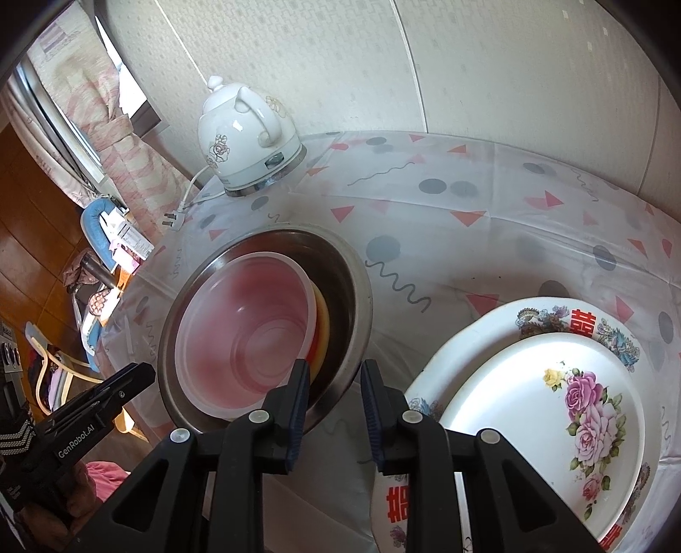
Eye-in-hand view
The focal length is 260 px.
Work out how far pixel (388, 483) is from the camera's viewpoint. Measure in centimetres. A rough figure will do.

~10 centimetres

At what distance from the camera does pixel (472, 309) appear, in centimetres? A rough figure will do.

~17 centimetres

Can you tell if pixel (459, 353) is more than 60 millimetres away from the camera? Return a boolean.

True

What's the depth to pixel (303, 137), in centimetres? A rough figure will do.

~42 centimetres

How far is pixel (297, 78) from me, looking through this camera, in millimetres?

~313 millimetres

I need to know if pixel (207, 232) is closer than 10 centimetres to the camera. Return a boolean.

False

